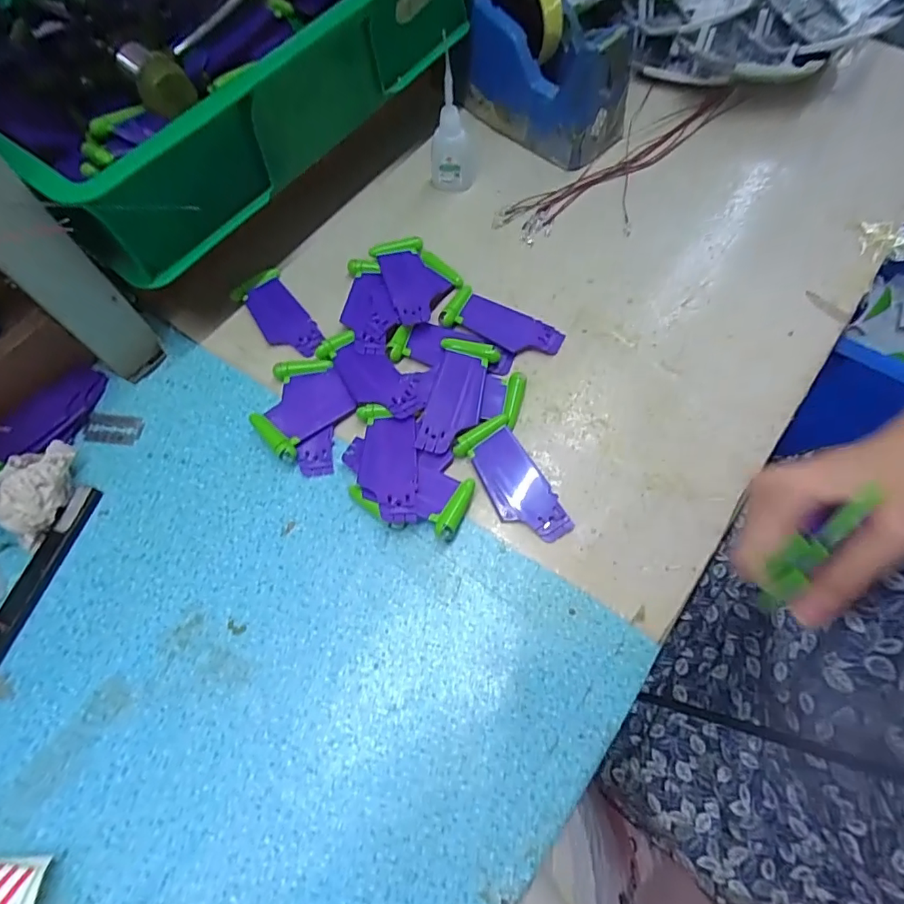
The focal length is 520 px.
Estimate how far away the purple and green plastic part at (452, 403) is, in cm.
36.3
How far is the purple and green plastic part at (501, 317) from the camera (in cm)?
39.7
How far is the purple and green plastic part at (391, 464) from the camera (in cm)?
34.3
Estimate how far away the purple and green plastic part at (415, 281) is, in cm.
41.0
